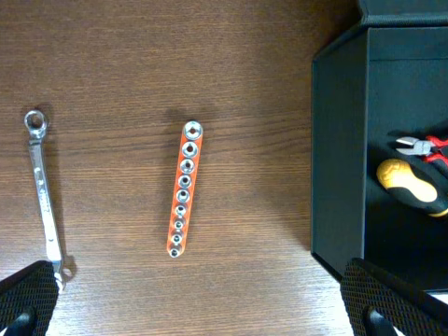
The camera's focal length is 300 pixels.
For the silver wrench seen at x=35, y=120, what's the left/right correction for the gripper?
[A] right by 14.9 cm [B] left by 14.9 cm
[B]
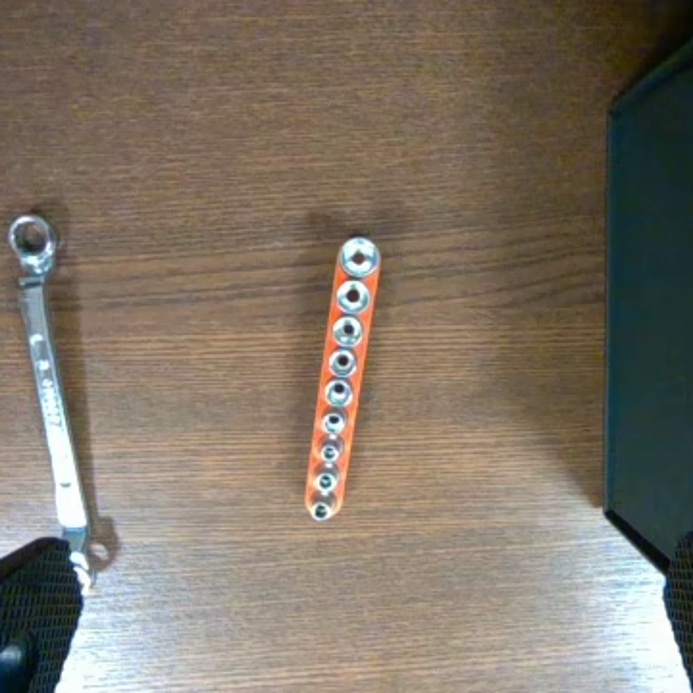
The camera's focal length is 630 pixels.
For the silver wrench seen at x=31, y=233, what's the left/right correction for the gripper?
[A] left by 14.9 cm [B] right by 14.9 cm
[A]
